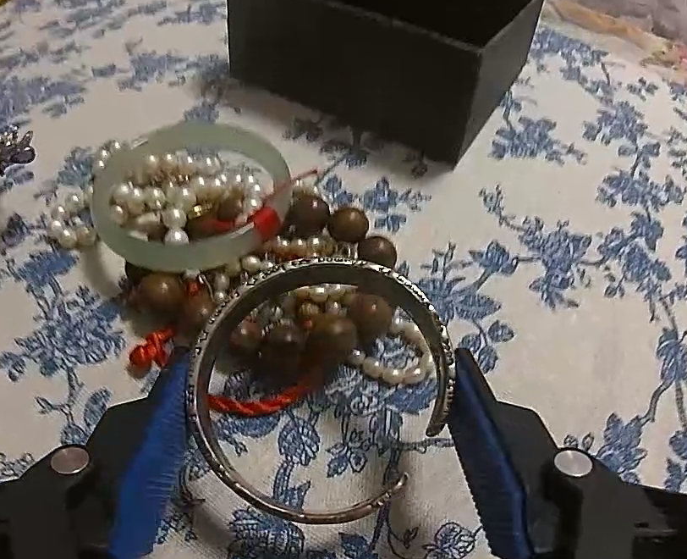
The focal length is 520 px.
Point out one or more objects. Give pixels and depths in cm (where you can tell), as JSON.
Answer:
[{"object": "jade bangle", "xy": [189, 261]}, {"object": "red cord", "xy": [266, 405]}, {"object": "silver cuff bangle", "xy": [325, 271]}, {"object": "open black box", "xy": [367, 58], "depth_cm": 20.4}, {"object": "silver flowered hair comb", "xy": [3, 151], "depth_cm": 14.8}]

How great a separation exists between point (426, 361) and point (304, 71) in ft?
0.482

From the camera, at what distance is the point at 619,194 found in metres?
0.223

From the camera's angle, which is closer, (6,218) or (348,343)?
(348,343)

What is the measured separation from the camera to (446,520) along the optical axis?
131 millimetres

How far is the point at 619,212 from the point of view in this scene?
0.216 meters

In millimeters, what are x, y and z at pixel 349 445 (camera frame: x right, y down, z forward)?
(2, 47, 143)

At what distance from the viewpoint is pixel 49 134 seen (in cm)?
22.0

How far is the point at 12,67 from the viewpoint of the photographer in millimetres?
261

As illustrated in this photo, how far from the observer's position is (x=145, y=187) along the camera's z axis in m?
0.180

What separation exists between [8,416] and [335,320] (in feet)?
0.350

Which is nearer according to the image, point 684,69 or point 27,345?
point 27,345

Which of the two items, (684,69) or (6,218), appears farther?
(684,69)

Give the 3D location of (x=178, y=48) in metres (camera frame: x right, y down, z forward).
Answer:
(-0.098, -0.136, 0.278)

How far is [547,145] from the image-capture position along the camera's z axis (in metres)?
0.243

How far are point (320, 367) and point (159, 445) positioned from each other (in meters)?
0.069

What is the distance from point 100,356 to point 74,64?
205mm

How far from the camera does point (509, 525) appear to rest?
7.2 cm
